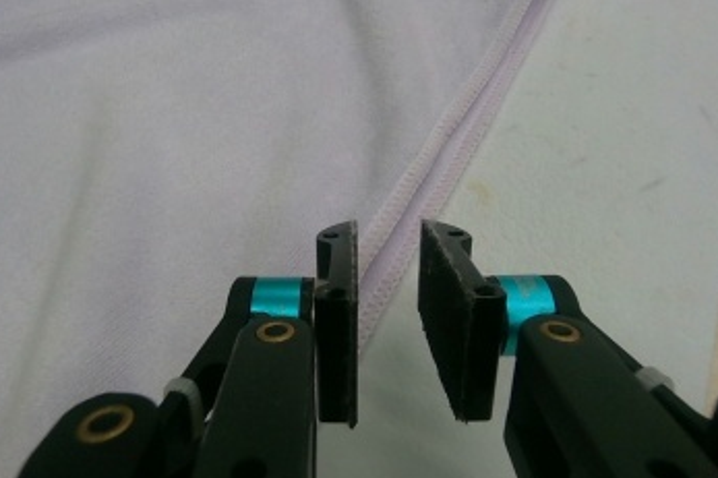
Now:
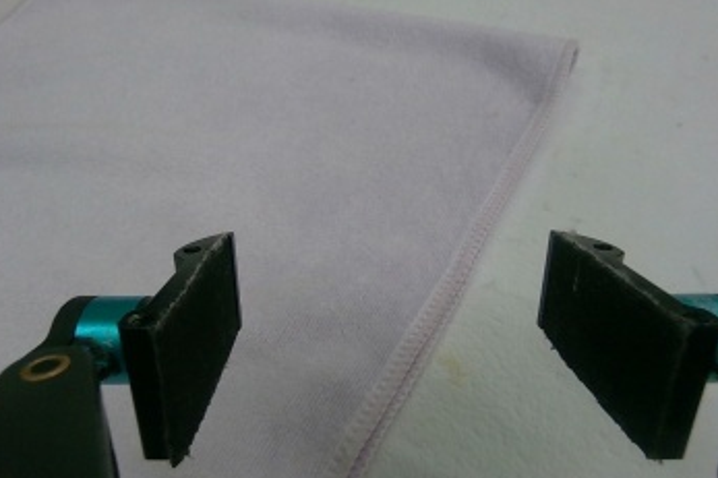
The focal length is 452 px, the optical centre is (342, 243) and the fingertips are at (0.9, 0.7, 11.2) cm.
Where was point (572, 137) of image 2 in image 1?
[585, 9]
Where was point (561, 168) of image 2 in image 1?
[575, 34]
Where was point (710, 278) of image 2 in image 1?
[716, 115]
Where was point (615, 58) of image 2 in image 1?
out of view
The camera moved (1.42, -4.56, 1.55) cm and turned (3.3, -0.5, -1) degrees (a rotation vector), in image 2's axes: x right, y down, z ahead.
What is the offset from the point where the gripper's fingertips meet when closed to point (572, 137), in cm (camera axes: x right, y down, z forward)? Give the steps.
In image 1: (585, 9)
Lens distortion: small
Without the rotation = (585, 9) rotated by (-3.3, 0.5, 1) degrees = (587, 44)
Disparity in y = 44 − 137 = -93 px
Pixels from centre = 44 − 243 = -199 px
Depth = (focal length × move down − pixels from centre × move ahead) ÷ disparity = (452 × (-4.56) − (-199) × 1.55) ÷ (-93) = (-2061.12 − (-308.45)) ÷ (-93) = -1752.67 ÷ (-93) = 18.8 cm
Right of the camera = (x − centre x) × depth ÷ focal length = (572 − 342) × 18.8 ÷ 452 = 9.6 cm
Down from the camera = (y − centre y) × depth ÷ focal length = (137 − 243) × 18.8 ÷ 452 = -4.4 cm
From the fingertips = (right, down, depth) − fingertips = (9.6, -4.4, 18.8) − (0.9, 0.7, 11.2) = (8.7, -5.1, 7.6) cm
Between the fingers? no
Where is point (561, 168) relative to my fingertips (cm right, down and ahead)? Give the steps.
In image 1: (575, 34)
Lens distortion: small
Without the rotation = (575, 34) rotated by (-3.3, 0.5, 1) degrees = (578, 68)
Disparity in y = 68 − 168 = -100 px
Pixels from centre = 68 − 243 = -175 px
Depth = (focal length × move down − pixels from centre × move ahead) ÷ disparity = (452 × (-4.56) − (-175) × 1.55) ÷ (-100) = (-2061.12 − (-271.25)) ÷ (-100) = -1789.87 ÷ (-100) = 17.9 cm
Right of the camera = (x − centre x) × depth ÷ focal length = (561 − 342) × 17.9 ÷ 452 = 8.7 cm
Down from the camera = (y − centre y) × depth ÷ focal length = (168 − 243) × 17.9 ÷ 452 = -3.0 cm
From the fingertips = (right, down, depth) − fingertips = (8.7, -3.0, 17.9) − (0.9, 0.7, 11.2) = (7.8, -3.7, 6.7) cm
Between the fingers? no
